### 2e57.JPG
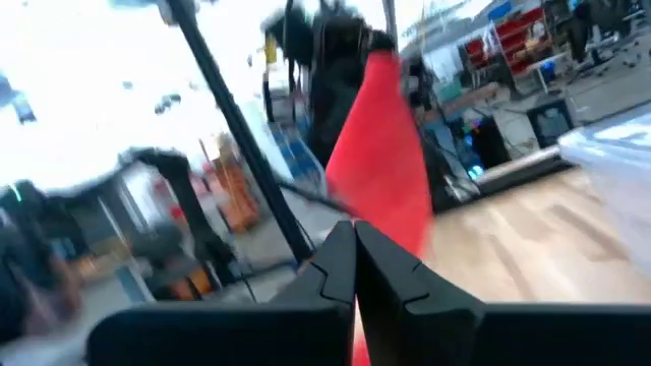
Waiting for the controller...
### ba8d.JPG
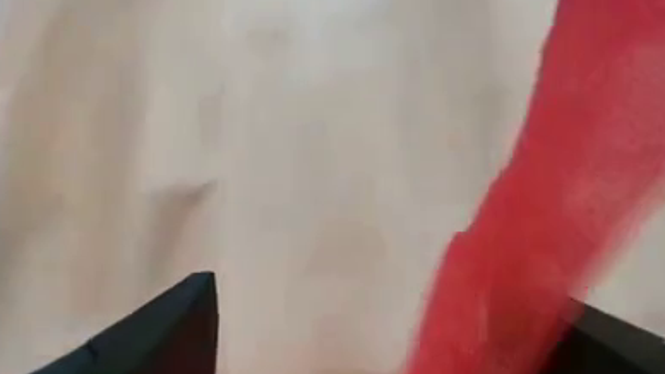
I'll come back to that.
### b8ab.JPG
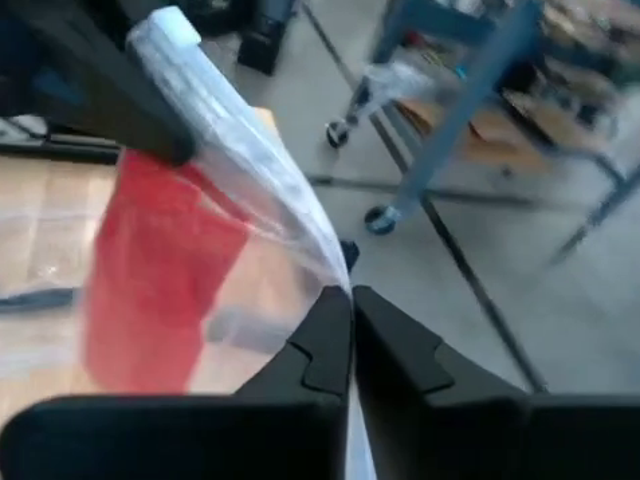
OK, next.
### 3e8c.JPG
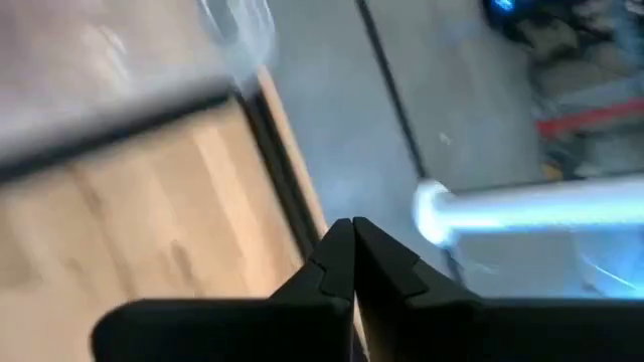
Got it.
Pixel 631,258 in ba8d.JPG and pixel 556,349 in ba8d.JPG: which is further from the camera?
The more distant is pixel 631,258 in ba8d.JPG.

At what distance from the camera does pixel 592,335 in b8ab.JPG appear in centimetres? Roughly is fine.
185 centimetres.

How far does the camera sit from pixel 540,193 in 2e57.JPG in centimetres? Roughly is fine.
It's about 60 centimetres away.

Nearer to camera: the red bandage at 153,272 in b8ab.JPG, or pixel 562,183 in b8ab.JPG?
The closer one is the red bandage at 153,272 in b8ab.JPG.

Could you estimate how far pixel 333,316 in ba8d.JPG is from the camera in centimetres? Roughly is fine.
28 centimetres.

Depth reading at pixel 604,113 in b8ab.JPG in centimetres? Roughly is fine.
Pixel 604,113 in b8ab.JPG sits about 224 centimetres away.

